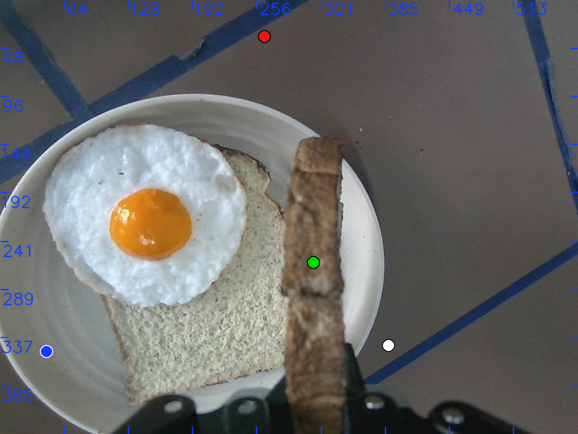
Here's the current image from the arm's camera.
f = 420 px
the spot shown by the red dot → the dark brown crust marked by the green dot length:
15 cm
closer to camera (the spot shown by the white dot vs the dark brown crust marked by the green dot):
the dark brown crust marked by the green dot
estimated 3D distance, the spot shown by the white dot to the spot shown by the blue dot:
21 cm
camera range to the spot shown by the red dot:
21 cm
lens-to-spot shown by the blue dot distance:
22 cm
